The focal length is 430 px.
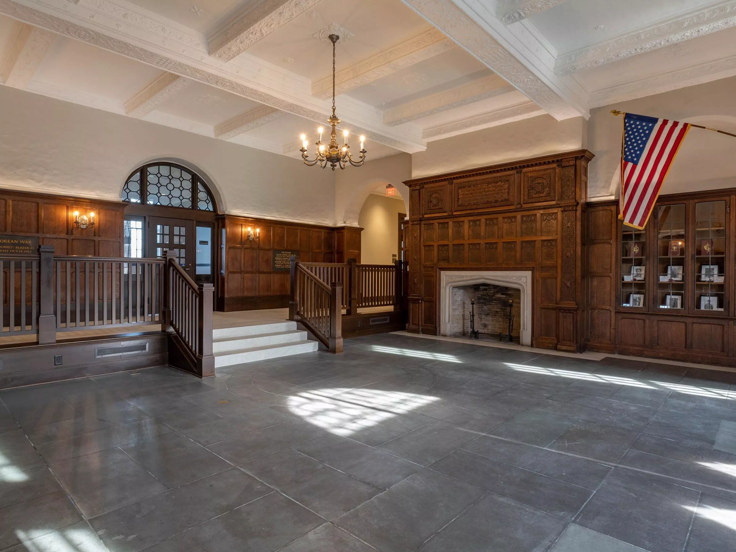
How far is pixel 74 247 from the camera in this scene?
788cm

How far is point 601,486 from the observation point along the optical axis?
8.94 ft

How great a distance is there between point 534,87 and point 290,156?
6780 mm

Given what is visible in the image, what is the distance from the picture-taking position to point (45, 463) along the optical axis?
2999mm

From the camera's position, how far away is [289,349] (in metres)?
6.97

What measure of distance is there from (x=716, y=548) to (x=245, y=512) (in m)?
2.44

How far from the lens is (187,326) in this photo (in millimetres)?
5801

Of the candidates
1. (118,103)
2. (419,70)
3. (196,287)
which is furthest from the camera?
(118,103)

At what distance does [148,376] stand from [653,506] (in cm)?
535

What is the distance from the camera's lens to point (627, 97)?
7007 millimetres

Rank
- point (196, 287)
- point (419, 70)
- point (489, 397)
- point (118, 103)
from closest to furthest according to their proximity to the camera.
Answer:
point (489, 397) → point (196, 287) → point (419, 70) → point (118, 103)

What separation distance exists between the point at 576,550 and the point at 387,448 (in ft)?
4.92

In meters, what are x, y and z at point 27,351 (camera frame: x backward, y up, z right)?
(-4.98, -0.87, -3.89)

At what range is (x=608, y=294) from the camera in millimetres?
7249

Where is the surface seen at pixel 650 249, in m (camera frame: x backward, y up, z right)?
(-6.85, 0.44, 4.58)

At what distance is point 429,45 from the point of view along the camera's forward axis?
5605 millimetres

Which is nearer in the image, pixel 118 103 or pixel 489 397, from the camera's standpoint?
pixel 489 397

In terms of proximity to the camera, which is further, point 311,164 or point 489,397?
point 311,164

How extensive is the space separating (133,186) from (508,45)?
7.62 meters

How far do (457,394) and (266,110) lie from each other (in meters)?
6.26

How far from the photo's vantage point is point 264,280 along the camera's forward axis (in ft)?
35.4

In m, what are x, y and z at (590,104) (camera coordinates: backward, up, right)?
(-7.36, 2.97, 3.86)

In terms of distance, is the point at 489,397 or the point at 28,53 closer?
the point at 489,397
